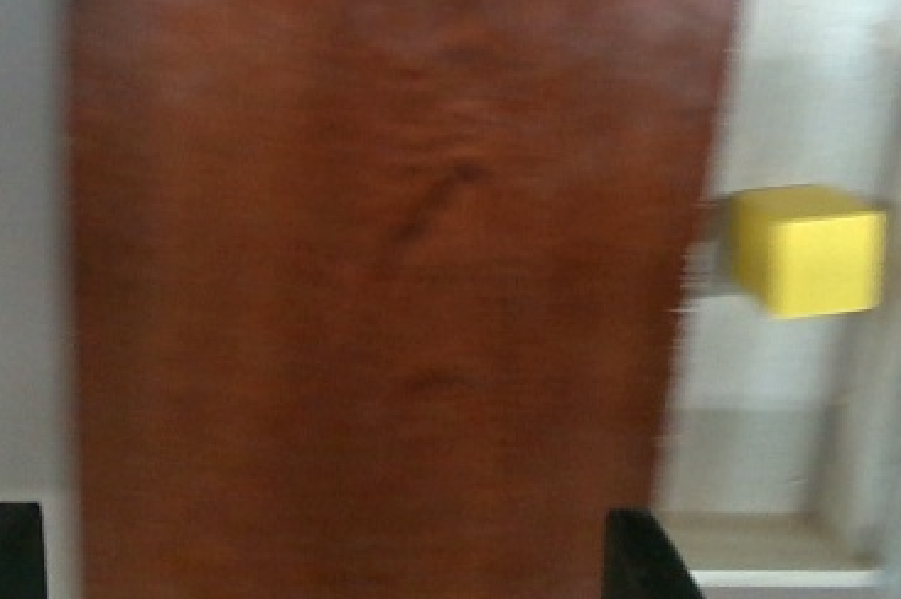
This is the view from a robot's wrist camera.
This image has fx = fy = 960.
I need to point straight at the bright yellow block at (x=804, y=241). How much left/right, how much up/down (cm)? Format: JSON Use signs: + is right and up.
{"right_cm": 19.2, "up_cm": 2.1}
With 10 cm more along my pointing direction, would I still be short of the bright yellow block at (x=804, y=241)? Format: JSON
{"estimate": true}
